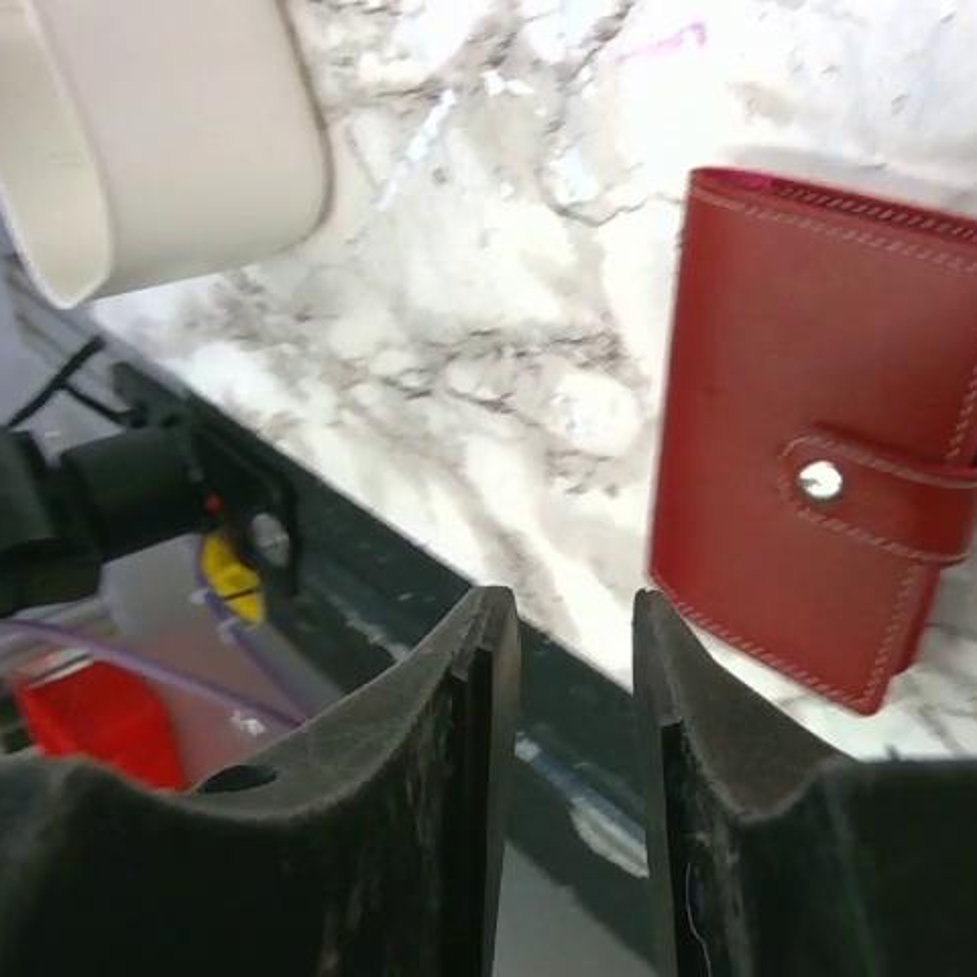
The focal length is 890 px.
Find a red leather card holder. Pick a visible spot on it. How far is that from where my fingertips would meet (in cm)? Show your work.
Where the fingertips would meet: pixel (572, 606), depth ≈ 14.9 cm
Red leather card holder: pixel (853, 294), depth ≈ 16.9 cm
Ahead = object depth - fingertip depth = 16.9 - 14.9 = 2.0 cm
Right of the fingertips ≈ 5.3 cm
Down from the fingertips ≈ -5.7 cm
Distance = sqrt(ahead^2 + right^2 + down^2) = sqrt(2.0^2 + 5.3^2 + (-5.7)^2) = 8.0 cm
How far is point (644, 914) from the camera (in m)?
0.33
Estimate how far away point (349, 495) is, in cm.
38.5
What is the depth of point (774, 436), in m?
0.19
